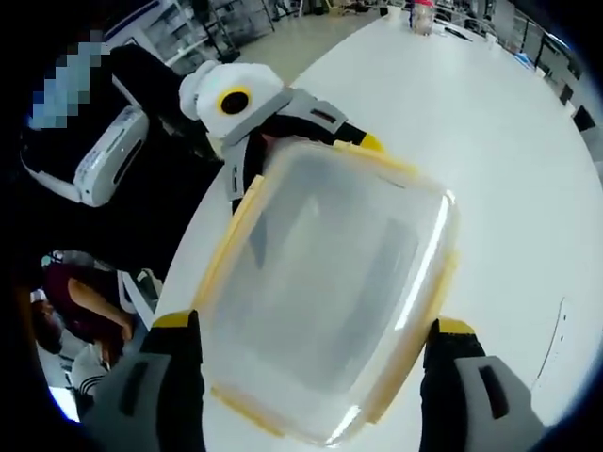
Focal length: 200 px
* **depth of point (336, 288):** 18.2 cm.
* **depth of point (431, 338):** 8.0 cm.
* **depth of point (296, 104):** 15.8 cm.
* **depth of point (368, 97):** 25.9 cm.
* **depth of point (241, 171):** 17.8 cm.
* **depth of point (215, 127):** 14.1 cm.
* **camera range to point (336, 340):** 16.5 cm.
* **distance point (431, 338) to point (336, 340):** 10.5 cm.
